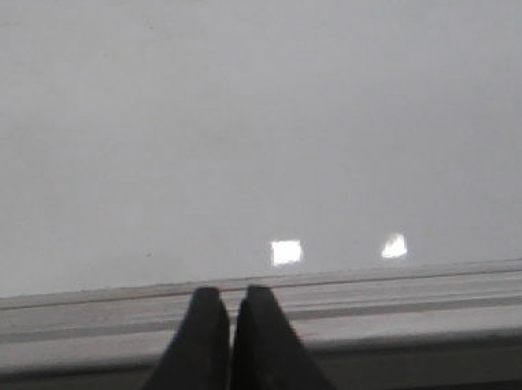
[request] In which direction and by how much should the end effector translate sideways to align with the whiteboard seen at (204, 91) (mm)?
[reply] left 7
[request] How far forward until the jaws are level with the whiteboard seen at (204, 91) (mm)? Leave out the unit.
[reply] 120
